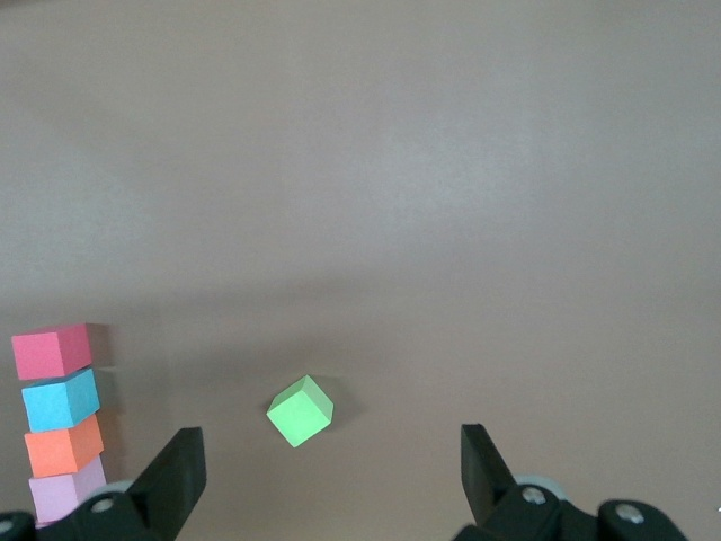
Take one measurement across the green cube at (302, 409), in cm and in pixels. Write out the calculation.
Actual span ~ 7.7 cm
Edge pixels: (277, 428), (325, 394)
Apparent span = sqrt((325 - 277)**2 + (428 - 394)**2) = 59 px
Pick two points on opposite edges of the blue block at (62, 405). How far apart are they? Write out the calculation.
Actual span ~ 6.8 cm
Edge pixels: (55, 378), (68, 428)
Apparent span = sqrt((68 - 55)**2 + (428 - 378)**2) = 52 px
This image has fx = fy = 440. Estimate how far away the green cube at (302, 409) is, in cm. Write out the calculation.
Depth = focal length * actual span / apparent span = 440 * 7.7 / 59 = 57.4 cm
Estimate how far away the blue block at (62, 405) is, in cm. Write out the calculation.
Depth = focal length * actual span / apparent span = 440 * 6.8 / 52 = 57.5 cm
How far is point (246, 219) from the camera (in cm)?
59.4
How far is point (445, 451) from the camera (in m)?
0.626
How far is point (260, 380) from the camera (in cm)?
62.0
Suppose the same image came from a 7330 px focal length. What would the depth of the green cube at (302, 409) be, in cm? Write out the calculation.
Depth = focal length * actual span / apparent span = 7330 * 7.7 / 59 = 956.6 cm
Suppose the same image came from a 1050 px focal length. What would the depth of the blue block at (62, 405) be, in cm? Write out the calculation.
Depth = focal length * actual span / apparent span = 1050 * 6.8 / 52 = 137.3 cm
